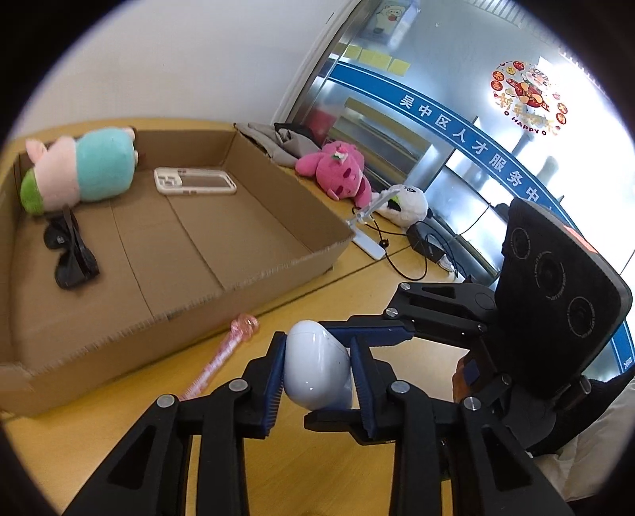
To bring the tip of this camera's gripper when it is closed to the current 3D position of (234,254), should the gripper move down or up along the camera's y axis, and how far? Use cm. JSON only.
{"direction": "up", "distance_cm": 6.0}

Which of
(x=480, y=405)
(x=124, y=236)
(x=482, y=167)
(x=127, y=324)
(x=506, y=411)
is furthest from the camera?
(x=482, y=167)

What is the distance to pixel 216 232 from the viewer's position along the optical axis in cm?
30.6

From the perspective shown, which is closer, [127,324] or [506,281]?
[506,281]

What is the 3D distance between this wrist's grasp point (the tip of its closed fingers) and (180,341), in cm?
12.2

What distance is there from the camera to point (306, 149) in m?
0.69

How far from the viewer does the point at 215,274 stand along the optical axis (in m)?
0.26

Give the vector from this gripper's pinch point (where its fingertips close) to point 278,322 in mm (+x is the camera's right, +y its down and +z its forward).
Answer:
(-45, 18, 132)

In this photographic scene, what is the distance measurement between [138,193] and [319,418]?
373 millimetres

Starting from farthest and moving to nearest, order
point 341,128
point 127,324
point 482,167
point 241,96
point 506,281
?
1. point 341,128
2. point 241,96
3. point 482,167
4. point 127,324
5. point 506,281

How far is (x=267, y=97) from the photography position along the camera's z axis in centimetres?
77.9

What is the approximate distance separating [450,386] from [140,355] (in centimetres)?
39.9

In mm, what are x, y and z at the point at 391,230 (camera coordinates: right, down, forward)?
(200, -123, 653)

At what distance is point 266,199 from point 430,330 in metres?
0.35

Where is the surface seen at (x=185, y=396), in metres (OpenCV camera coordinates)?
(-0.105, 0.095, 0.153)

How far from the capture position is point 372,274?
43.5 centimetres

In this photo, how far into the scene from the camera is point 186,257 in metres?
0.25

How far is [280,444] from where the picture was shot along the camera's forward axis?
16.7 centimetres

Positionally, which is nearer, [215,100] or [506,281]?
[506,281]

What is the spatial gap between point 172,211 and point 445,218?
31.45 inches

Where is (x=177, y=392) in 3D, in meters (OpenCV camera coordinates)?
(-0.115, 0.096, 0.157)

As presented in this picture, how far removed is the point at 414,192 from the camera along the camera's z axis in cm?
65.3

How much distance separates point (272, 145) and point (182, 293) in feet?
1.85

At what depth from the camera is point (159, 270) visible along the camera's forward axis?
0.720 ft

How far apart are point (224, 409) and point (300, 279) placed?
8.70 inches

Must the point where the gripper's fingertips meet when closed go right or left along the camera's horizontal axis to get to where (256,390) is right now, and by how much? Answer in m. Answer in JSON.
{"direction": "left", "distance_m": 0.022}
